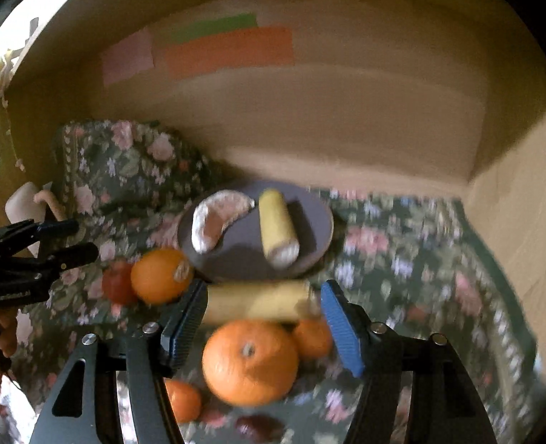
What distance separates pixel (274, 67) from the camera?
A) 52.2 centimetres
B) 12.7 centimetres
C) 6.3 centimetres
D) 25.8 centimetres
D
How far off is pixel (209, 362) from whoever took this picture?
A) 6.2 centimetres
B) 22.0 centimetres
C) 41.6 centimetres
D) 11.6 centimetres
D
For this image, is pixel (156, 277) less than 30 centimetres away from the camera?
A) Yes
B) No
A
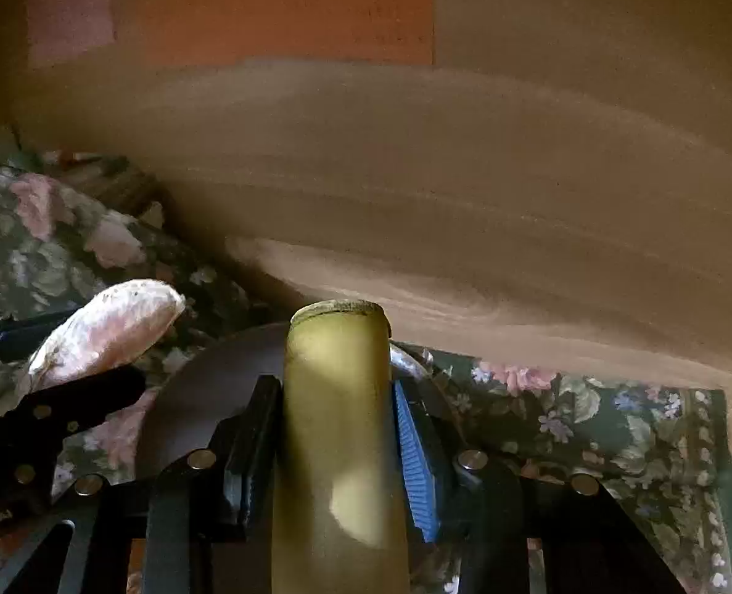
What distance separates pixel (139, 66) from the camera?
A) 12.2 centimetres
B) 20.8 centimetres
B
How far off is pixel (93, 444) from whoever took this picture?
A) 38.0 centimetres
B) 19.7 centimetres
B
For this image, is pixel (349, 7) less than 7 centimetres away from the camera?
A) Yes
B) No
B
